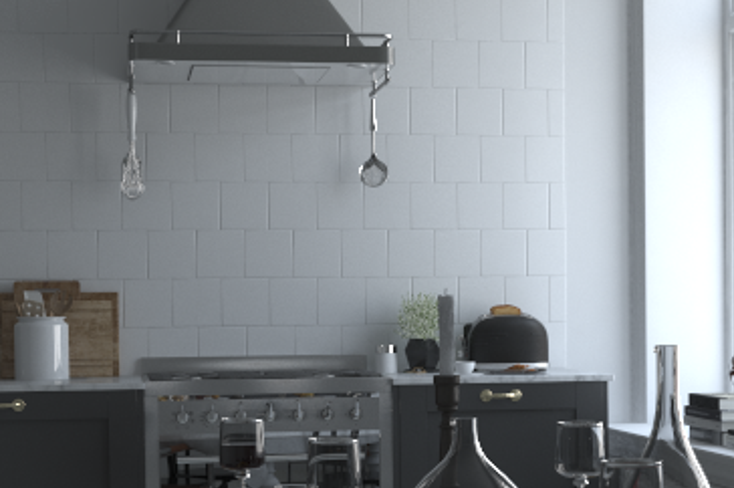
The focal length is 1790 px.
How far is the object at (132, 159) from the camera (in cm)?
601.0
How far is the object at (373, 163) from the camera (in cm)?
618.7
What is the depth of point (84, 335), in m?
6.00
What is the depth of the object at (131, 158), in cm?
604.2
